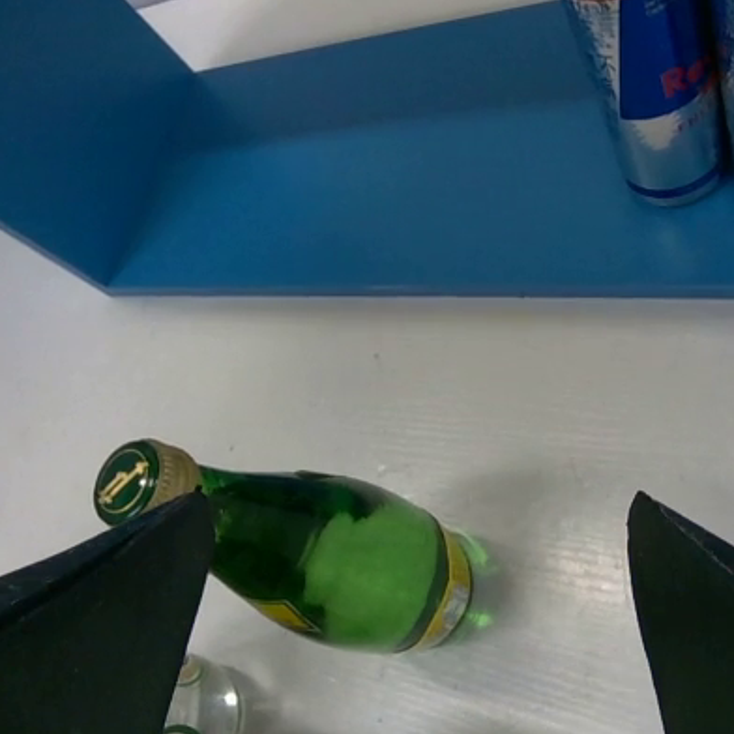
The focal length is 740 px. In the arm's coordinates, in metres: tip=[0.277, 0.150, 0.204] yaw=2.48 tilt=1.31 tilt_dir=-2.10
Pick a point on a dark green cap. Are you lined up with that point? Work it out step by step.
Dark green cap: at (146, 474)
Where the gripper would land if lowered straight down: (640, 631)
Error right in the image ≈ -0.093 m
Error up in the image ≈ 0.027 m
Image right, in the arm's axes = (cos(yaw), sin(yaw)) = (cos(2.48), sin(2.48)) = (-0.789, 0.614)
Image up, in the arm's axes = (-sin(yaw), cos(yaw)) = (-0.614, -0.789)
Move = error right × image right + error up × image up = -0.093 × (-0.789, 0.614) + 0.027 × (-0.614, -0.789) = (0.057, -0.078) m
Target = tip + move = (0.277, 0.150) + (0.057, -0.078) = (0.334, 0.072) m
Distance to move = √(0.057² + (-0.078)²) = 0.097 m
Lined up (within 0.02 m)? 0.097 ≥ 0.02, so no
